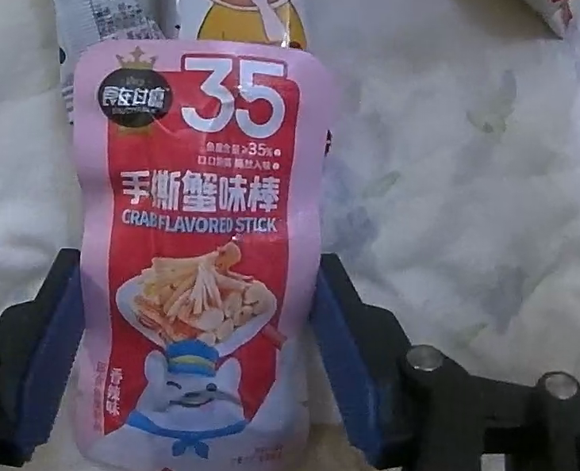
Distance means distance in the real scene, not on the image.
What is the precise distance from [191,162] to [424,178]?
68 mm

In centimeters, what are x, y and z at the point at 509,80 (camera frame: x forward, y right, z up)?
(13.7, 7.1, 4.4)

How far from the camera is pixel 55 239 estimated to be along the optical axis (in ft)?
0.375

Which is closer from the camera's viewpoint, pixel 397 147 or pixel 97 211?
pixel 97 211

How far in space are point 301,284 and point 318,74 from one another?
48mm

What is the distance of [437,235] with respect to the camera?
5.34 inches

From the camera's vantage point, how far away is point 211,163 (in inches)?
3.95

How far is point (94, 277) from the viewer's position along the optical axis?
10.5 centimetres

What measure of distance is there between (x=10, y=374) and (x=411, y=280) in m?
0.103

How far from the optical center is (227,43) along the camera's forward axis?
0.325 feet

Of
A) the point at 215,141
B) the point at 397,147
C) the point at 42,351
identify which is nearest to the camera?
the point at 42,351

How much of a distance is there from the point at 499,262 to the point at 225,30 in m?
0.104

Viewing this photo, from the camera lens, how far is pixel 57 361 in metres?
0.086

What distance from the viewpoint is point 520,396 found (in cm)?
8.1

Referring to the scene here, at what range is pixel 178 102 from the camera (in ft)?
0.317

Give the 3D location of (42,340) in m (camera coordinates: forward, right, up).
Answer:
(0.080, -0.044, -0.021)

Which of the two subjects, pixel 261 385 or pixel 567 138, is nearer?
pixel 261 385

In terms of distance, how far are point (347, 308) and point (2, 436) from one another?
69 mm

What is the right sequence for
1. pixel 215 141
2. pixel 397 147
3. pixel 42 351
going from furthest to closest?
pixel 397 147
pixel 215 141
pixel 42 351

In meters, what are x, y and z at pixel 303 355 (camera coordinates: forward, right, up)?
(0.119, 0.004, -0.030)

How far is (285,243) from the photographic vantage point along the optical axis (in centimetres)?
11.0

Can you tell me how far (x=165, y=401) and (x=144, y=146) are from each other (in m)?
0.061
